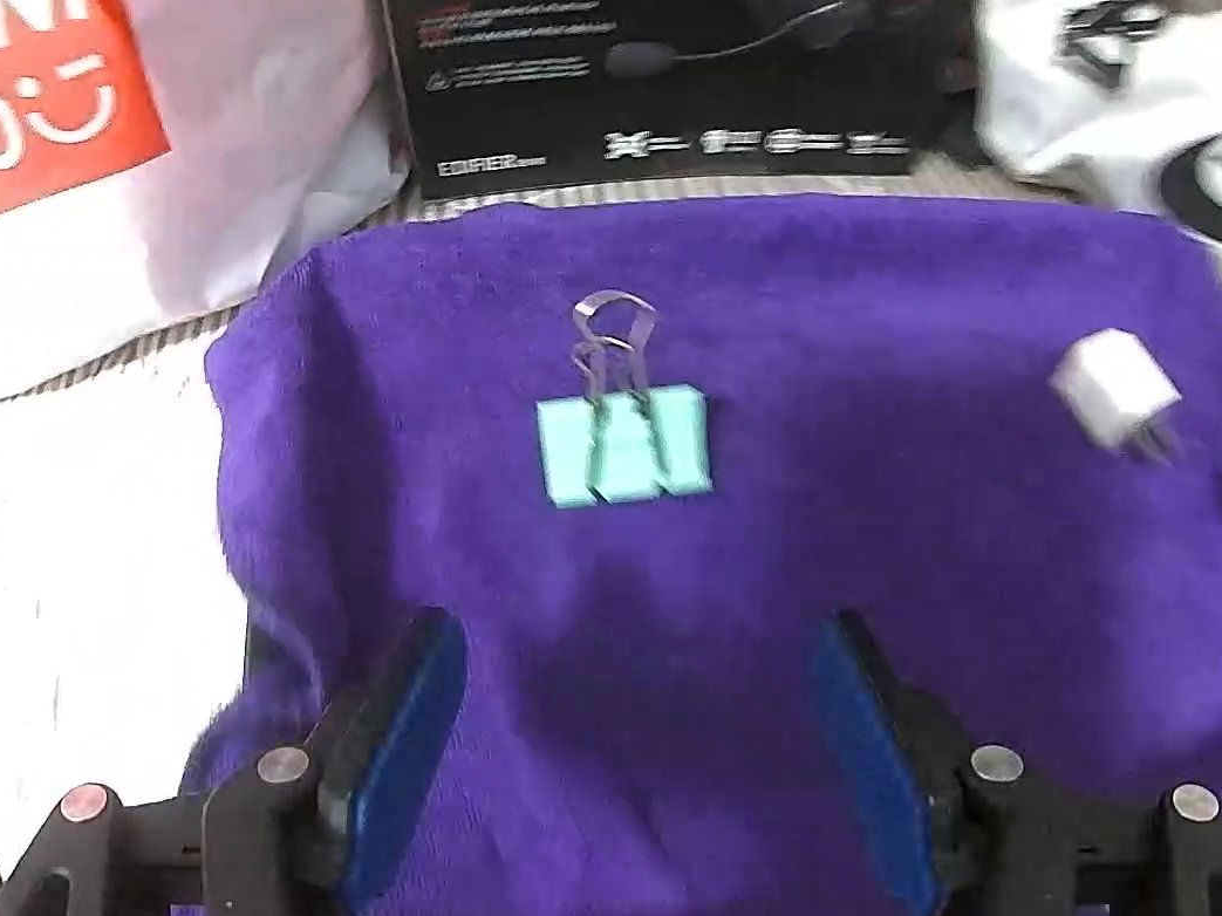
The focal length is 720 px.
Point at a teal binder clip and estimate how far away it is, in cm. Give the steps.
Pixel: (634, 442)
Edges: (537, 404), (694, 388)
Span in pixels = sqrt((694 - 537)^2 + (404 - 388)^2) = 158 px
Physical span ≈ 4.0 cm
Depth = focal length * physical span / span in pixels = 720 * 4.0 / 158 = 18.2 cm
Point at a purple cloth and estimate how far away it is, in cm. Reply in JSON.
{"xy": [640, 838], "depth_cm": 14.4}
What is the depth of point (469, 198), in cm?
26.3
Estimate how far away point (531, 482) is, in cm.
19.2
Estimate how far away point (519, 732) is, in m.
0.156
